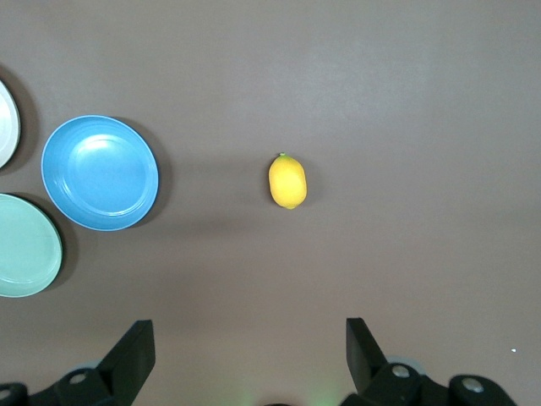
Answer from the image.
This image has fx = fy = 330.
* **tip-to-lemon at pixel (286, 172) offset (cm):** right: 3.6, up: 6.7, forward: 37.3
